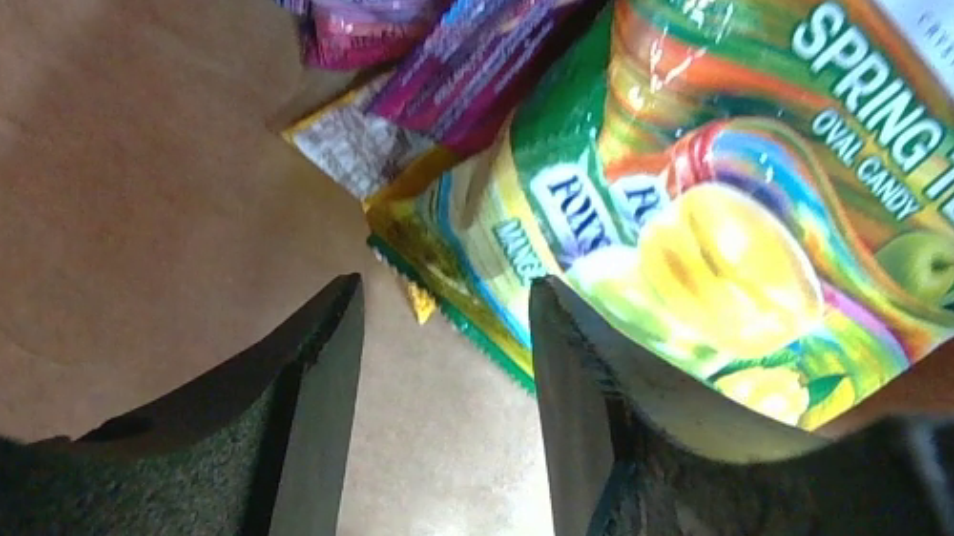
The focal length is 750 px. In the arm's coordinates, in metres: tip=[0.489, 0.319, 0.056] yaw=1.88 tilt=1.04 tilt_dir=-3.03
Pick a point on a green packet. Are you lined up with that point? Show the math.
Green packet: at (783, 163)
Where the gripper would land if it went straight down: (413, 293)
Error right in the picture ~ 0.064 m
Error up in the picture ~ 0.026 m
Picture right, in the arm's axes = (cos(yaw), sin(yaw)) = (cos(1.88), sin(1.88)) = (-0.304, 0.953)
Picture up, in the arm's axes = (-sin(yaw), cos(yaw)) = (-0.953, -0.304)
Move = error right * picture right + error up * picture up = 0.064 * (-0.304, 0.953) + 0.026 * (-0.953, -0.304) = (-0.044, 0.053) m
Target = tip + move = (0.489, 0.319) + (-0.044, 0.053) = (0.445, 0.372) m
Length of the move = sqrt((-0.044)**2 + 0.053**2) = 0.069 m
Lined up (within 0.02 m)? 0.069 >= 0.02, so no
